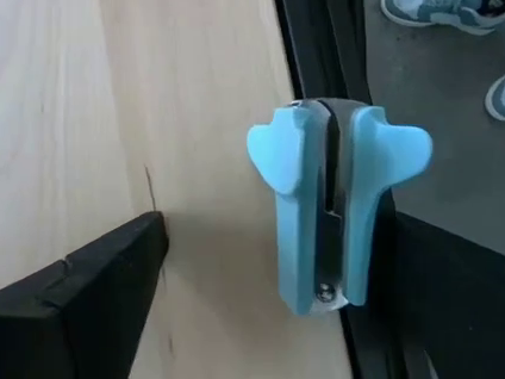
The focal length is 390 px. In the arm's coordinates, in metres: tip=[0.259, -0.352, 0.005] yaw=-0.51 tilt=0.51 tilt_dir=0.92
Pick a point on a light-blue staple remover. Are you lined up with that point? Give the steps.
Light-blue staple remover: at (331, 154)
Going straight down, the gripper lands at: (272, 235)
Error right in the picture ~ 0.009 m
Error up in the picture ~ 0.019 m
Picture right, in the arm's axes = (cos(yaw), sin(yaw)) = (cos(-0.51), sin(-0.51)) = (0.873, -0.488)
Picture up, in the arm's axes = (-sin(yaw), cos(yaw)) = (0.488, 0.873)
Move = error right * picture right + error up * picture up = 0.009 * (0.873, -0.488) + 0.019 * (0.488, 0.873) = (0.017, 0.012) m
New position = tip + move = (0.259, -0.352) + (0.017, 0.012) = (0.276, -0.340) m
Length of the move = sqrt(0.017**2 + 0.012**2) = 0.021 m
Lined up (within 0.02 m)? 0.021 >= 0.02, so no
